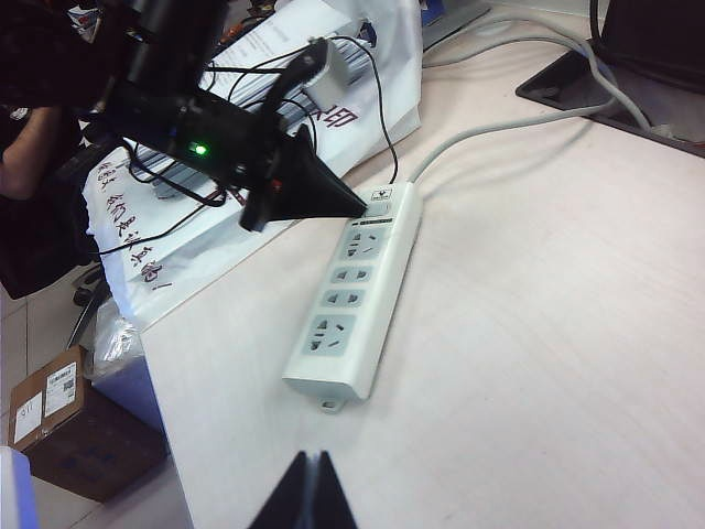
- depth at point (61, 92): 31.0 centimeters
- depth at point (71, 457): 117.4 centimeters
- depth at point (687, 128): 40.8 centimeters
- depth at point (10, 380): 182.0 centimeters
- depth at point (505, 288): 36.8 centimeters
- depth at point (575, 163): 42.8 centimeters
